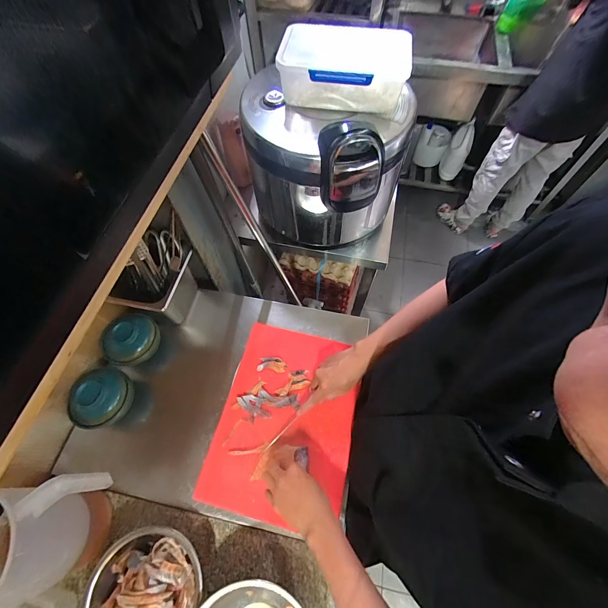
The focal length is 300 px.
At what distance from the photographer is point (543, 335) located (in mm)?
243

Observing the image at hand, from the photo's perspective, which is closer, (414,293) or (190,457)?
(190,457)

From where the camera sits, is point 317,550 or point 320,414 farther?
point 320,414

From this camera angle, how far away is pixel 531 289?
0.264m

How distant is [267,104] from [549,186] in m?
2.098

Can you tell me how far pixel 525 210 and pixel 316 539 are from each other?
230.5 centimetres

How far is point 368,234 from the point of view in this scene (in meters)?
0.859

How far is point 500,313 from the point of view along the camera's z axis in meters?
0.286

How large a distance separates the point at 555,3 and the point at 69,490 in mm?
2652

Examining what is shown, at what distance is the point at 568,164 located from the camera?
5.691 ft

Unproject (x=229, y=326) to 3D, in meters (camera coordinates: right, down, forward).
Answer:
(-0.216, 0.065, 0.875)

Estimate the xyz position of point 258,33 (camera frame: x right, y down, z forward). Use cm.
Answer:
(-19.8, -117.4, 130.7)

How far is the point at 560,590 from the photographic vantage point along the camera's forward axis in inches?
7.33

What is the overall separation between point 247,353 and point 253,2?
57.10 inches

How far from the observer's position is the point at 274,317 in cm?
77.9

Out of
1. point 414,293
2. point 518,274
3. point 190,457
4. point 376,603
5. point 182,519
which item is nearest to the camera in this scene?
point 518,274

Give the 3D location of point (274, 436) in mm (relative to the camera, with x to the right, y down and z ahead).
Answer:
(-61, 278, 629)

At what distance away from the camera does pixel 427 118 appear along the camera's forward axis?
74.53 inches

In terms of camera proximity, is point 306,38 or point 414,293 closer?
point 306,38

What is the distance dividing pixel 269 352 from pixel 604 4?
1578mm

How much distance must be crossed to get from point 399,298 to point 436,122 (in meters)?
1.275

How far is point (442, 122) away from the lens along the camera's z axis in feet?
7.020

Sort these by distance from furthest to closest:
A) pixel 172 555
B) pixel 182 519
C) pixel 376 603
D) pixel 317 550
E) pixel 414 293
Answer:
pixel 414 293
pixel 182 519
pixel 172 555
pixel 317 550
pixel 376 603
